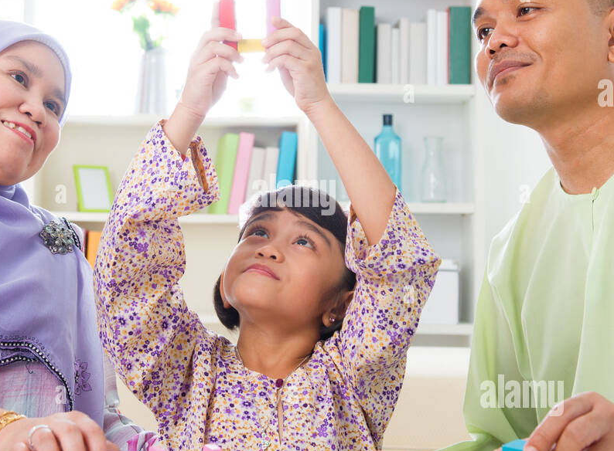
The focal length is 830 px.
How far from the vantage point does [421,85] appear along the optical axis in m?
3.32

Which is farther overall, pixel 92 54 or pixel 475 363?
pixel 92 54

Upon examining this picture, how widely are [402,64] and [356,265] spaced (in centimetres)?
225

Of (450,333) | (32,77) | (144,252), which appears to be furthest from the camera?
(450,333)

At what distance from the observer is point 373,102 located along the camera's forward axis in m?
3.47

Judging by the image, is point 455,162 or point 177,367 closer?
point 177,367

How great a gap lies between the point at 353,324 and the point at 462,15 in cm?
229

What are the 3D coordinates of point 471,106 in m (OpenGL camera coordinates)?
(0.65, 0.47, -3.32)

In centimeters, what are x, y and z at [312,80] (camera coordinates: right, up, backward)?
(1, 22, -124)

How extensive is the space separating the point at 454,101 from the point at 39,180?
1729 mm

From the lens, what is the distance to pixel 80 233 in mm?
1804

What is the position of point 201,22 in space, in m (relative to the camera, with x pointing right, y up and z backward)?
(-0.46, 0.89, -3.62)

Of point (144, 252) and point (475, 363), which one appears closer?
point (144, 252)

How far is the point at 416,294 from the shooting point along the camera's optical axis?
49.9 inches

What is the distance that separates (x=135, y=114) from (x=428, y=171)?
1.20 m

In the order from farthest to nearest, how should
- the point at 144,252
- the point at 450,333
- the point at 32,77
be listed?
the point at 450,333
the point at 32,77
the point at 144,252

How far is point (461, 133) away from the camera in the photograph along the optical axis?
11.5ft

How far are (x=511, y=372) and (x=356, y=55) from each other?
6.60 ft

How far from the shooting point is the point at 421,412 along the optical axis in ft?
6.75

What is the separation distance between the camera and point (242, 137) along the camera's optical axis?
10.8ft

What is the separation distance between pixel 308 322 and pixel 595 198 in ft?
1.75

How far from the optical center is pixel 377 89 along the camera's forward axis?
3252 millimetres

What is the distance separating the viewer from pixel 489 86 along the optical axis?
150 centimetres
